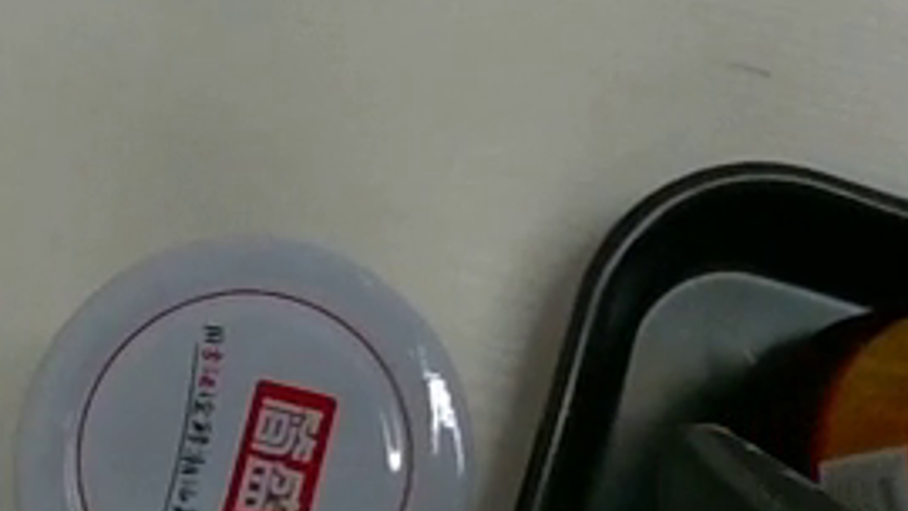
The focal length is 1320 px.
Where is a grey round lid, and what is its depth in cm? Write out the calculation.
Location: (240, 462)
Opposite edges: (18, 465), (465, 465)
Size in pixels = 465 − 18 = 447 px
True size ≈ 5.9 cm
Depth = focal length × true size ÷ size in pixels = 1320 × 5.9 ÷ 447 = 17.4 cm
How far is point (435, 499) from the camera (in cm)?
17.5
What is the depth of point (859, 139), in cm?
28.4
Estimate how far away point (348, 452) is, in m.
0.17
